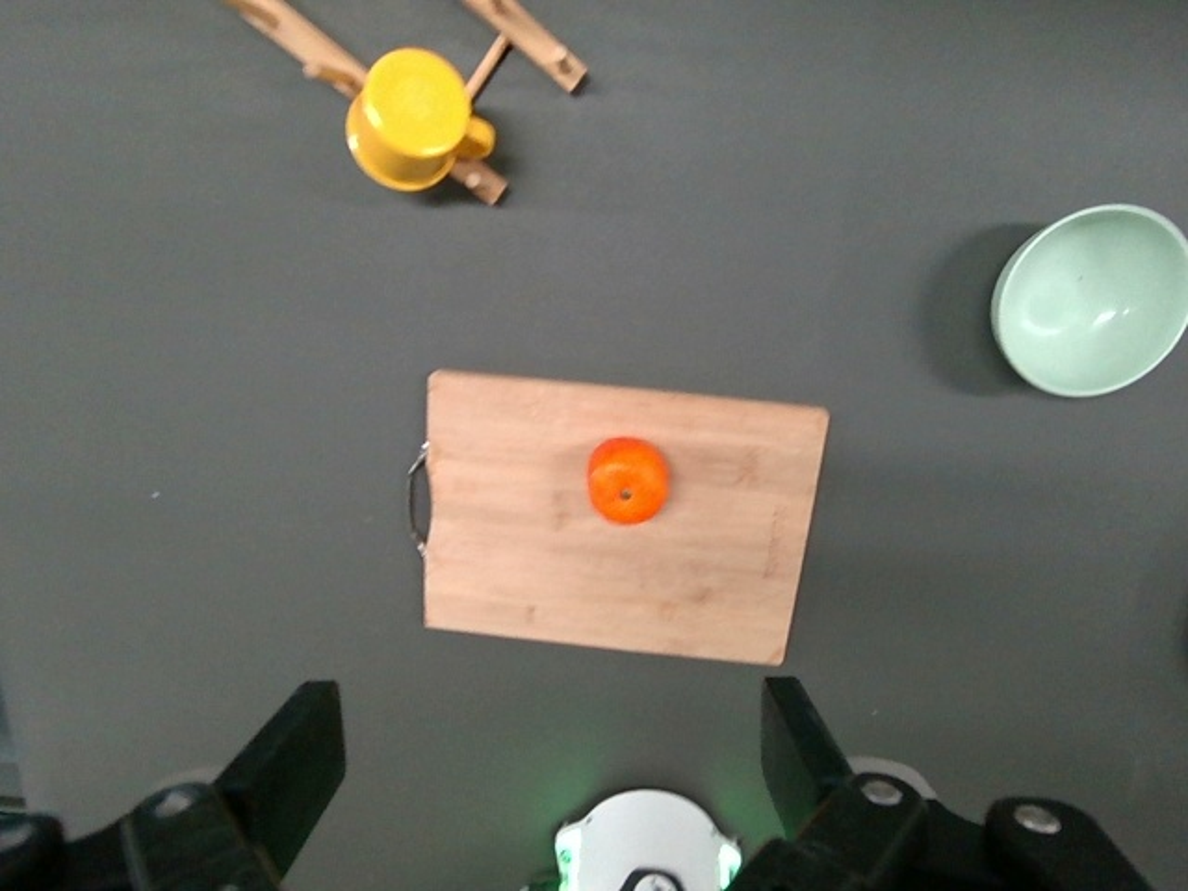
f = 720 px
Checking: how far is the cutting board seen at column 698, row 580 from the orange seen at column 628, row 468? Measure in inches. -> 5.6 inches
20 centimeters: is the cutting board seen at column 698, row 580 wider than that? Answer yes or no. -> yes
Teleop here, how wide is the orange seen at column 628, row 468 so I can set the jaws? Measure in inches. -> 2.4 inches
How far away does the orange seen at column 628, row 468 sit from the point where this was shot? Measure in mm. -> 551 millimeters
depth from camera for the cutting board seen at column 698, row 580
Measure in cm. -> 63.0 centimeters
